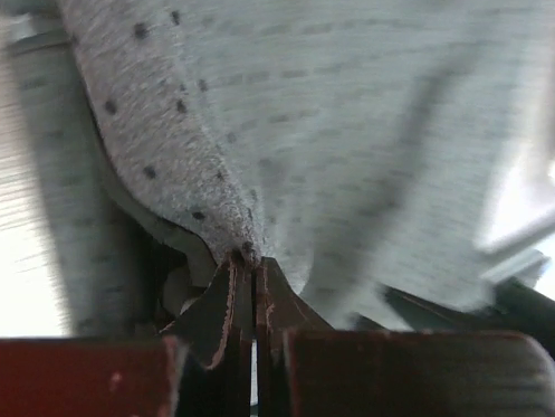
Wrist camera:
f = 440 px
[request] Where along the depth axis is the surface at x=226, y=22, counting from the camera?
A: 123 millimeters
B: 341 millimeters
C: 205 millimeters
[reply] C
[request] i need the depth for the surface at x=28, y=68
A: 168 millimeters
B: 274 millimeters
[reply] A
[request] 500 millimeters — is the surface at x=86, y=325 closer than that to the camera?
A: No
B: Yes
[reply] B
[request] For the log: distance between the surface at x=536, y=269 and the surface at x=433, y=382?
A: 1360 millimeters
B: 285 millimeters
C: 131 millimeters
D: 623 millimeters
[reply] D
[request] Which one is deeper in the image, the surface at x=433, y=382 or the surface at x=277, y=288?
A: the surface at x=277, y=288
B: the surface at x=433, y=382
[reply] A
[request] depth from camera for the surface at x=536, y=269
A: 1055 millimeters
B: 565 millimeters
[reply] B
